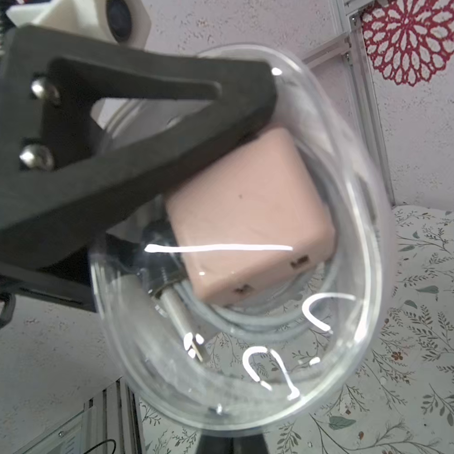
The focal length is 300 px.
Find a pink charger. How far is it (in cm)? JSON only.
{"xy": [249, 213], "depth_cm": 7.7}
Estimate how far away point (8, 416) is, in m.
0.575
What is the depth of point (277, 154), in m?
0.079
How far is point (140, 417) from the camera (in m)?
0.530
